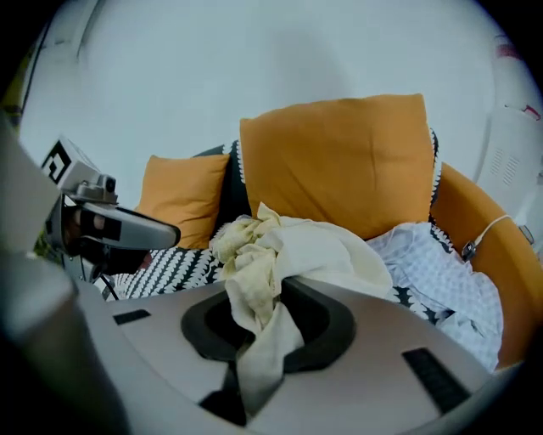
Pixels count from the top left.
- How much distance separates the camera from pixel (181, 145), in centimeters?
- Somewhere near 50.7 cm.
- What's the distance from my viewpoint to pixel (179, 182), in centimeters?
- 42.4 cm.
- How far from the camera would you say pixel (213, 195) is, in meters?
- Depth: 0.433 m.
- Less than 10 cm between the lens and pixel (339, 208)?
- no
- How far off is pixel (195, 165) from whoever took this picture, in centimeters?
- That's 42.7 cm.
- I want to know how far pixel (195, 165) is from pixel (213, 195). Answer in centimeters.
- Straight line: 14.3 cm.
